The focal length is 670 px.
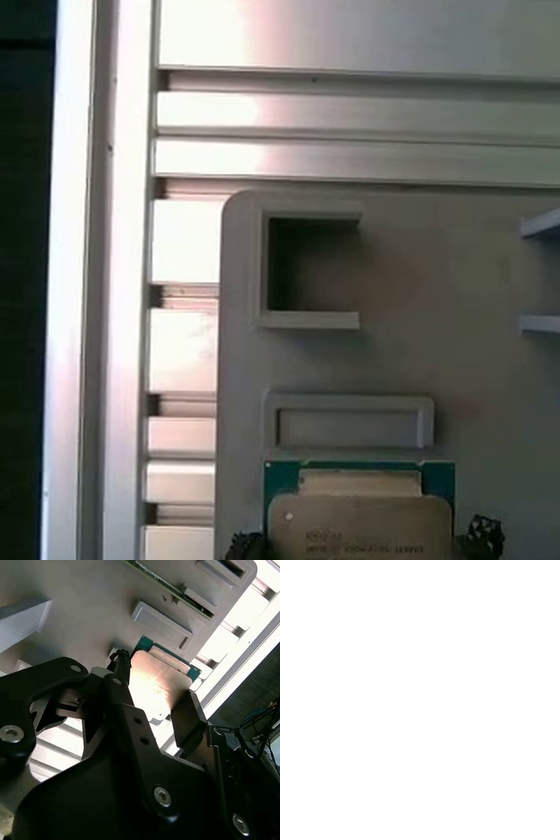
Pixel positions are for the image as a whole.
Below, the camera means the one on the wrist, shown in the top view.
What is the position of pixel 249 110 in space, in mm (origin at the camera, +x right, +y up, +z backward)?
(-11, 62, -250)

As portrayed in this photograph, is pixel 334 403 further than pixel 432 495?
Yes

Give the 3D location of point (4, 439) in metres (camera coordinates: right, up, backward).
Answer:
(-0.439, -0.254, -1.087)

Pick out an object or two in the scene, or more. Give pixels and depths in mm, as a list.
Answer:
- grey fixture plate [489, 368]: 236 mm

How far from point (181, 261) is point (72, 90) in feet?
0.243

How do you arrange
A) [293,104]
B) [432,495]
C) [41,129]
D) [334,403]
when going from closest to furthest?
[432,495]
[334,403]
[293,104]
[41,129]

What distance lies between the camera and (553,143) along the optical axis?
0.800ft

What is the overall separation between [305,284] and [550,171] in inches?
3.94

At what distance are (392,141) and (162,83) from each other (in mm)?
88

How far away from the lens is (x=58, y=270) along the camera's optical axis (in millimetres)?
249

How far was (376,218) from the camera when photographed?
0.787ft

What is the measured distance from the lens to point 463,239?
23.8cm

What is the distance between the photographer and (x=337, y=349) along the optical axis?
0.239 meters

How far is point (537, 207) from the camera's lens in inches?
9.32

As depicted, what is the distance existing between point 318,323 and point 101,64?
0.132 meters

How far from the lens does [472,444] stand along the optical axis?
0.773 ft

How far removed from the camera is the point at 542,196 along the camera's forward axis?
0.243 m

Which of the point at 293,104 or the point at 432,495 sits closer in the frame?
the point at 432,495
